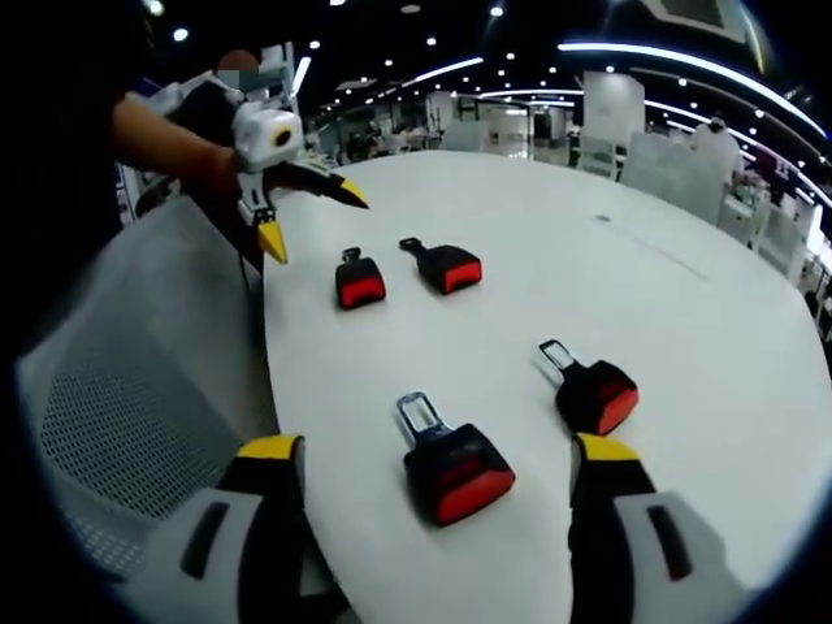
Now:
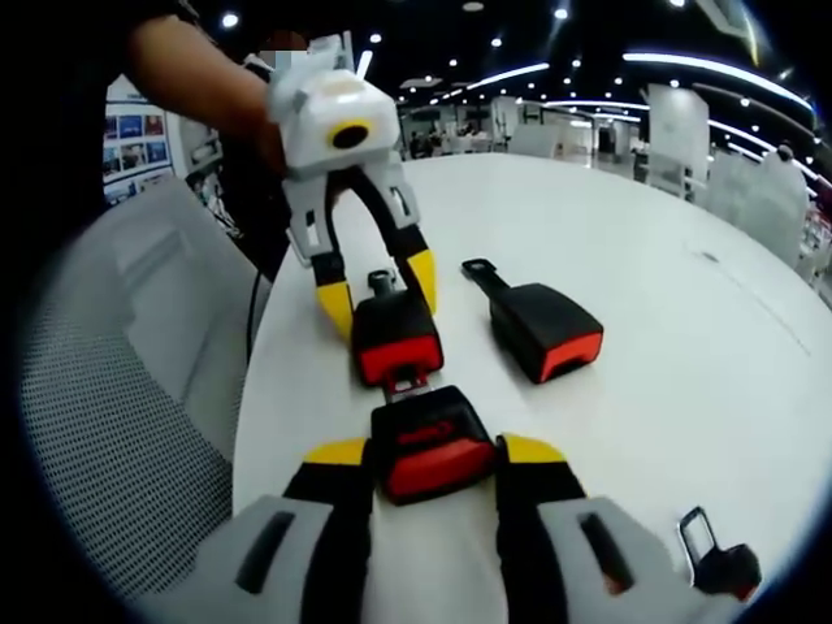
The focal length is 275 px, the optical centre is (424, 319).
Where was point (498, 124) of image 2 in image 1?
[433, 119]
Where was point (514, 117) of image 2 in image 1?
[448, 111]
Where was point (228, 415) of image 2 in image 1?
[252, 352]
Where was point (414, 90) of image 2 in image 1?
[349, 91]
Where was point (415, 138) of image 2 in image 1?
[352, 139]
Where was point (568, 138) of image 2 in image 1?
[504, 127]
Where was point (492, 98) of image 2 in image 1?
[426, 93]
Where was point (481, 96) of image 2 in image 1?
[416, 93]
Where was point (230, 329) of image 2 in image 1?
[241, 301]
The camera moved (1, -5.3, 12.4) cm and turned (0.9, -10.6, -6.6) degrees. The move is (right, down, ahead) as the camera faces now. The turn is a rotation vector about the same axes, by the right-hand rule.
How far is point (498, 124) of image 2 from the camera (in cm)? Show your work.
Same point in image 1: (433, 119)
Lens distortion: too large to triangulate
Depth by eye ≈ 442.5 cm
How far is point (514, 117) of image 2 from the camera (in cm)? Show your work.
Same point in image 1: (448, 111)
Lens distortion: too large to triangulate
Depth by eye ≈ 430.3 cm
